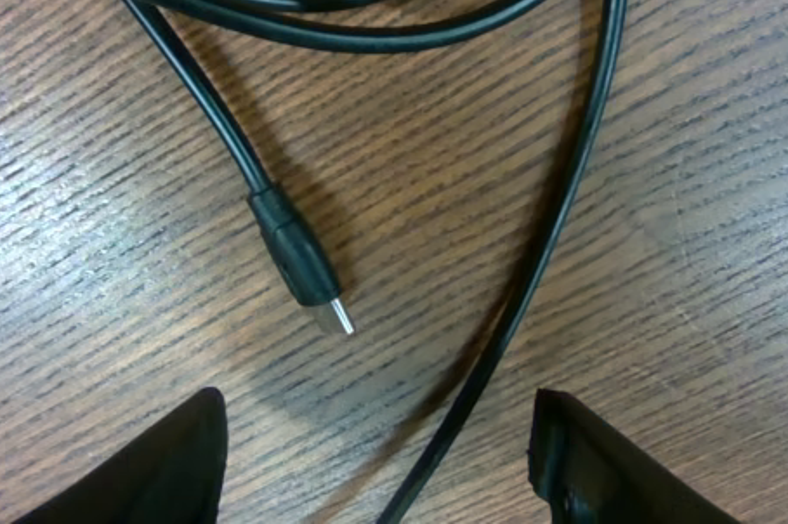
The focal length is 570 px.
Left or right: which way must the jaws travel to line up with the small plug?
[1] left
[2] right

1

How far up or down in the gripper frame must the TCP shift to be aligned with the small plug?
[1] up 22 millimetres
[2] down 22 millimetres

1

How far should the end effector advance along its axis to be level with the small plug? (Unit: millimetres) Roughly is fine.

10 millimetres

